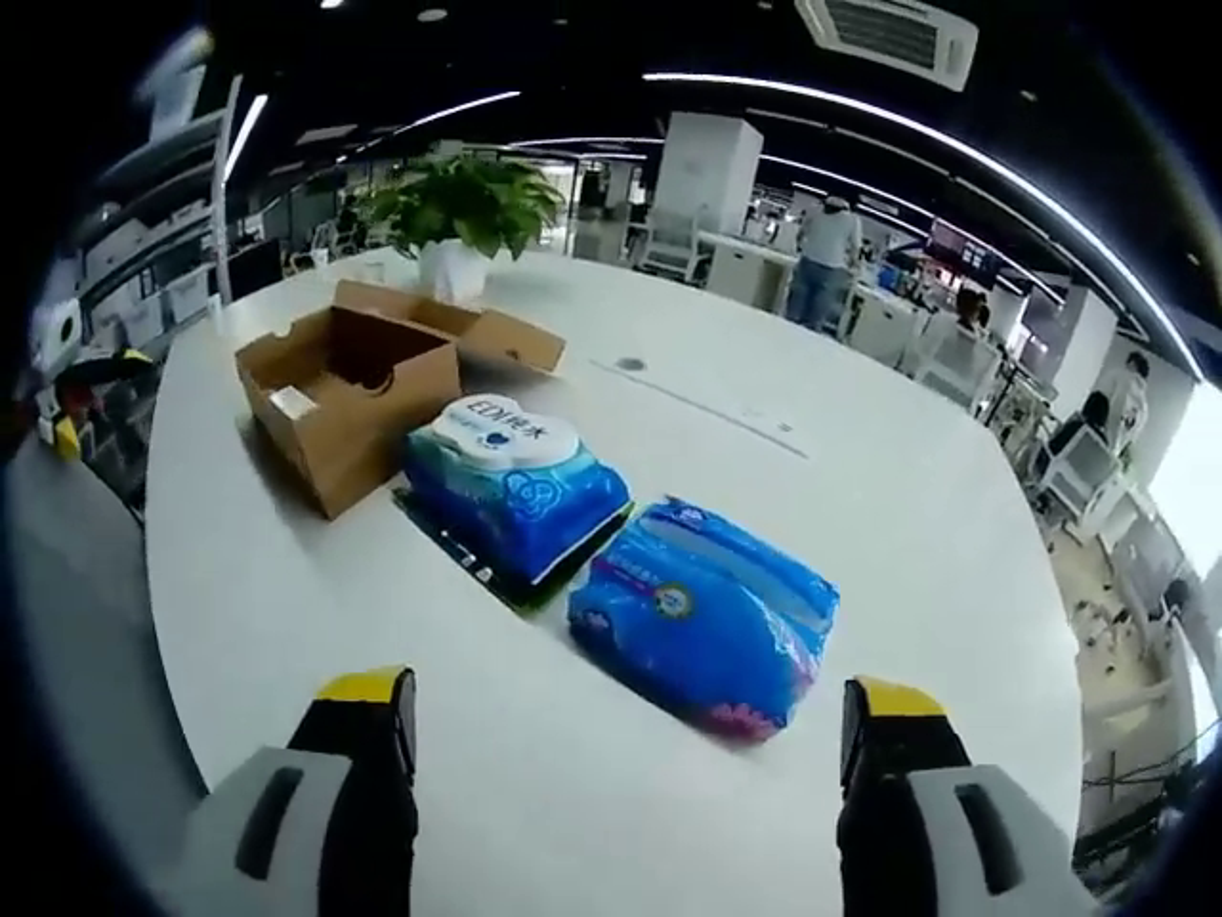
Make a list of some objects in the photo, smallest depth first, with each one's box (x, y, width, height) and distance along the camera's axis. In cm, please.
1. blue plastic package: [569, 499, 269, 242], 18.2 cm
2. blue plastic package: [403, 394, 227, 189], 22.2 cm
3. brown cardboard box: [237, 281, 326, 239], 37.8 cm
4. green potted plant: [369, 155, 194, 149], 52.8 cm
5. white desk: [699, 231, 99, 82], 269.1 cm
6. office chair: [638, 210, 65, 75], 286.6 cm
7. office chair: [332, 231, 27, 29], 408.1 cm

